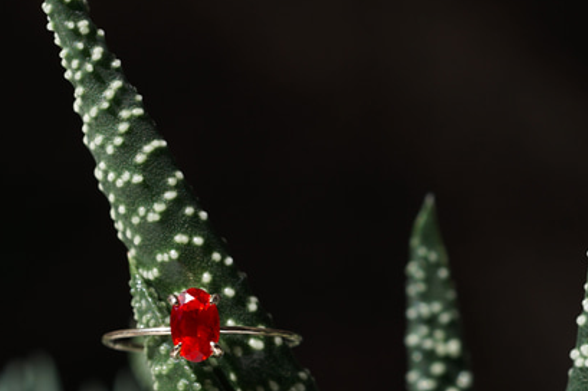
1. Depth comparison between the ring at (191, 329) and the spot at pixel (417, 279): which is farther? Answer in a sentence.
Ranking the ring at (191, 329) and the spot at pixel (417, 279) by depth, the farther comes out as the spot at pixel (417, 279).
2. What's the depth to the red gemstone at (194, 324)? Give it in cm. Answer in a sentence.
The z-distance from the camera to the red gemstone at (194, 324) is 13 centimetres.
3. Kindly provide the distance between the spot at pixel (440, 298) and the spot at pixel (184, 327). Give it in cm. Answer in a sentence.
The real-world distance between the spot at pixel (440, 298) and the spot at pixel (184, 327) is approximately 4 centimetres.
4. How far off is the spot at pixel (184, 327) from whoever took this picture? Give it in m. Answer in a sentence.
The spot at pixel (184, 327) has a depth from the camera of 0.13 metres.
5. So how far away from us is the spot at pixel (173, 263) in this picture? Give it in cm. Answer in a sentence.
The camera is separated from the spot at pixel (173, 263) by 13 centimetres.
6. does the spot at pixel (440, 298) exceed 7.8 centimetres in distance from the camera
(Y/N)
Y
